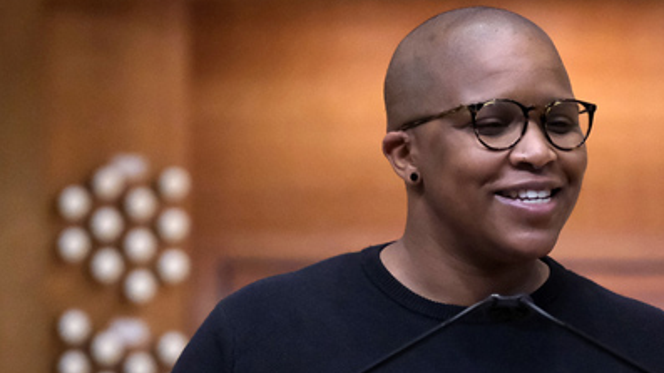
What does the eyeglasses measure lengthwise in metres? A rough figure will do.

0.2 m

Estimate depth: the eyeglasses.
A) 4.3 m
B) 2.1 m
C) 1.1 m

B

